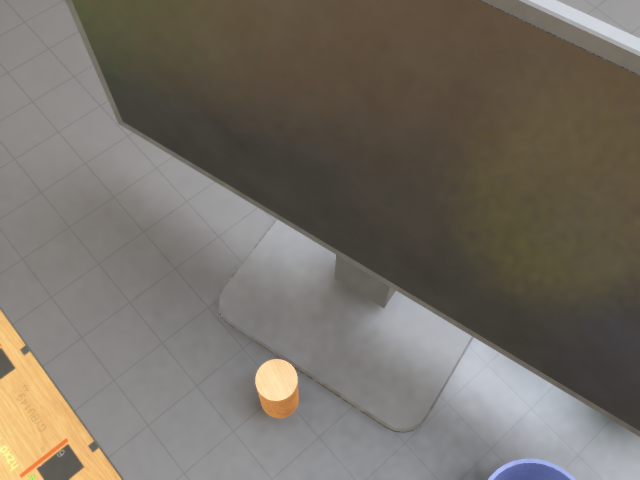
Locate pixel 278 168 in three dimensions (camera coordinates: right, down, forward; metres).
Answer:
(-0.031, -0.053, 0.498)

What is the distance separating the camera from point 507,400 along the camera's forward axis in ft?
1.968

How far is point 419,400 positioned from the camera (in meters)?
0.589

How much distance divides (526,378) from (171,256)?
1.153 feet

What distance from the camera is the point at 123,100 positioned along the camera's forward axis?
567 millimetres

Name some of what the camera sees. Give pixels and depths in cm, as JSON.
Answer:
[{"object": "monitor", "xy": [406, 181], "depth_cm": 40.9}]

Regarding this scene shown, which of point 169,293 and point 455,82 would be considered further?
point 169,293

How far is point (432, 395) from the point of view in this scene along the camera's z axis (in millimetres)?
591

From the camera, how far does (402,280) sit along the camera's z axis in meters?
0.527

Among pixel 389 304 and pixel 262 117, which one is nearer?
pixel 262 117

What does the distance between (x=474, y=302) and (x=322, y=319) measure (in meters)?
0.176

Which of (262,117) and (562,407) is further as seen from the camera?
(562,407)

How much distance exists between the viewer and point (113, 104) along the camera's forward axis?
1.931ft

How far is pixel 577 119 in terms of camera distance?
29.0cm

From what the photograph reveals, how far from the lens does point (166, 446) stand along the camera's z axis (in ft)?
1.899

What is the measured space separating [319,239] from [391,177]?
0.510ft

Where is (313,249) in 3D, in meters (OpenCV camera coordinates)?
(-0.006, 0.009, 0.651)

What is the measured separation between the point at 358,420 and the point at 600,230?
0.318 meters
